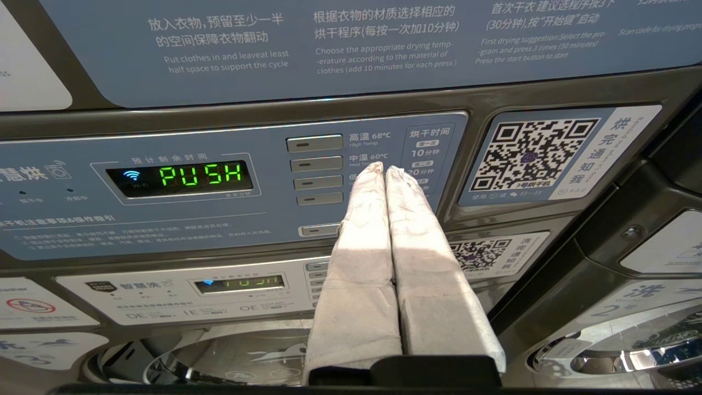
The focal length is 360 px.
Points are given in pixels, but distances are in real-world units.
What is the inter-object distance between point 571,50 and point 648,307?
0.486 metres

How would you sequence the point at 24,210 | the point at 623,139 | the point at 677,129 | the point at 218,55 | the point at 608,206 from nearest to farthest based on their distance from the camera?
1. the point at 218,55
2. the point at 24,210
3. the point at 623,139
4. the point at 677,129
5. the point at 608,206

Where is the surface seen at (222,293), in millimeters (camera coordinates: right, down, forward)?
(-112, 79, 312)

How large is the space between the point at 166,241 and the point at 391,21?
0.193 metres

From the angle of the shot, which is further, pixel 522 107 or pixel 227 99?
pixel 522 107

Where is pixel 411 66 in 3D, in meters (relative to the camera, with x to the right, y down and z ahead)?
(0.026, -0.060, 0.158)

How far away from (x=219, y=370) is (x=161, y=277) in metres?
0.406

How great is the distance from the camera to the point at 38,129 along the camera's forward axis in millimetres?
157

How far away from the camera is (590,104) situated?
0.194 metres

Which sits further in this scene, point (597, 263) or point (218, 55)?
point (597, 263)

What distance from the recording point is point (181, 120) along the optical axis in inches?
6.39

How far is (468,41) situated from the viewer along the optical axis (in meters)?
0.153

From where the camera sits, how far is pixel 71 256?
0.793 feet

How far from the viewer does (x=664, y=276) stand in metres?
0.406

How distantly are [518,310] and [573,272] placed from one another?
16.5 centimetres

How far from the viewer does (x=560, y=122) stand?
20.4 cm

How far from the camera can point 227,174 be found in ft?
0.633
